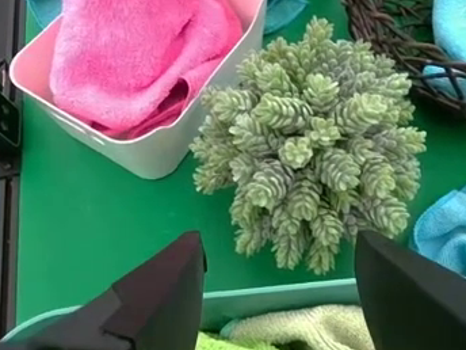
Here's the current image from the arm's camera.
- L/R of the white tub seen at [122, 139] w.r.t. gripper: left
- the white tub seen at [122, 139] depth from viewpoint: 333 millimetres
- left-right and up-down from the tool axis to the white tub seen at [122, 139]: left: 101 millimetres and down: 34 millimetres
